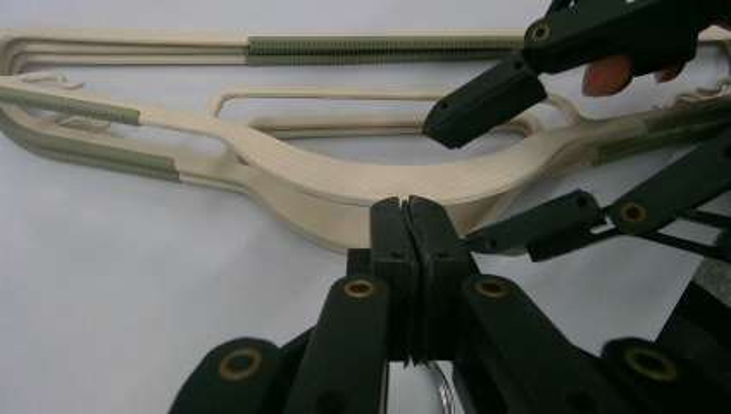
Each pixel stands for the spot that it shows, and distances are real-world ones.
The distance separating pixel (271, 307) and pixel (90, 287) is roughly 3 inches.
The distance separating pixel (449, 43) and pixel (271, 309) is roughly 7 inches.
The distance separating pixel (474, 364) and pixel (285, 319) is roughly 4 inches.
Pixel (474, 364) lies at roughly 3 inches from the camera.
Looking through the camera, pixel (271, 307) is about 6 inches away.
